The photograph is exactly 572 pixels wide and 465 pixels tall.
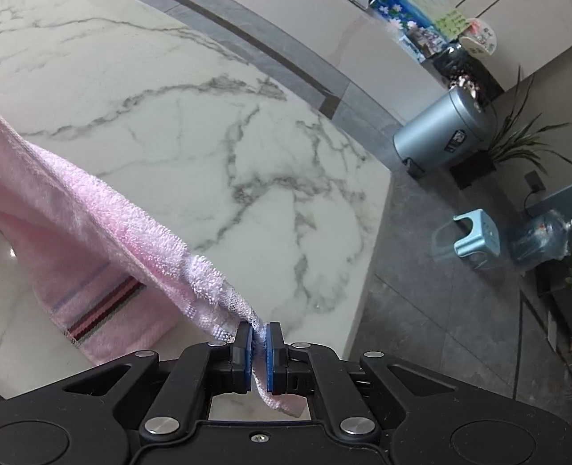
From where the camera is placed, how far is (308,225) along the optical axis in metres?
0.420

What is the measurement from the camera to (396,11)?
113.4cm

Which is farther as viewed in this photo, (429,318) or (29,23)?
(429,318)

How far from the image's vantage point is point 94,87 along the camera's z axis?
1.101ft

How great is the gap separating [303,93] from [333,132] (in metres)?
0.692

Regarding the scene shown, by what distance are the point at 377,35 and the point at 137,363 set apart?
4.506 ft

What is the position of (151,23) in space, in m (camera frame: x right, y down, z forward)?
(-0.203, -0.333, 0.416)

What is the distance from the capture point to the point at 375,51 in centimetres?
116.6

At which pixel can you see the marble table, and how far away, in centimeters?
(173, 128), 37.3 centimeters

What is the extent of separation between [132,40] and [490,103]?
1.511 meters

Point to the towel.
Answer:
(40, 182)

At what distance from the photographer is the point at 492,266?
1.409m

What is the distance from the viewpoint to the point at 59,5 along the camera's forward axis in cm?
33.9

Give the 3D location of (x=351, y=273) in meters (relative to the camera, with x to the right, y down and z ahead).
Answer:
(0.086, 0.053, 0.428)

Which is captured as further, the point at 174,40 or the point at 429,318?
the point at 429,318

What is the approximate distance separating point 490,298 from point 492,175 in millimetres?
739

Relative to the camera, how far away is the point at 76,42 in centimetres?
33.8

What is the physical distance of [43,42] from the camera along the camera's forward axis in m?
0.311
